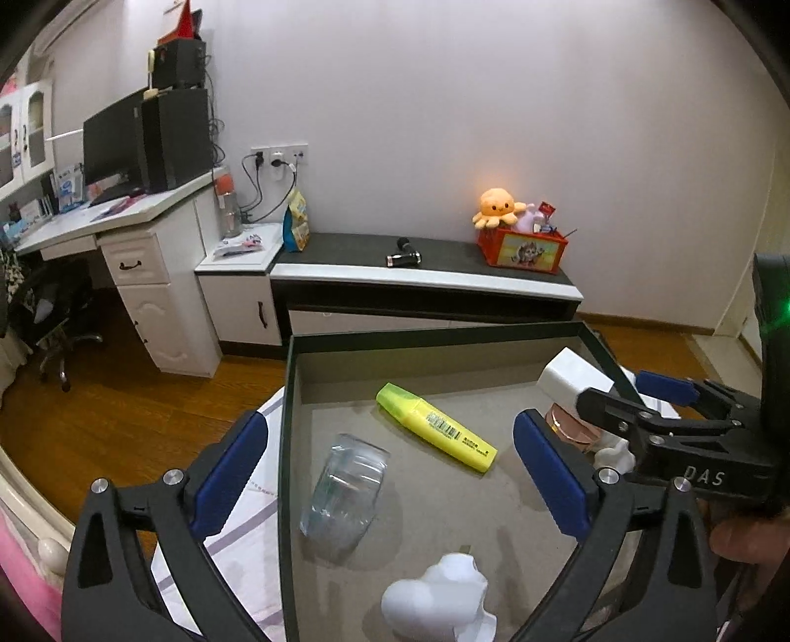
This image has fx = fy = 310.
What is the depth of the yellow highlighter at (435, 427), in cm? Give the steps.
True size ≈ 2.3 cm
Endpoints: (427, 440), (444, 413)
Apparent size = sqrt((444 - 427)^2 + (440 - 413)^2) = 32 px
Depth = focal length * true size / apparent size = 310 * 2.3 / 32 = 22.3 cm
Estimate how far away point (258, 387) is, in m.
1.085
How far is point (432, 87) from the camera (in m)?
0.859
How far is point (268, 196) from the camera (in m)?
1.112
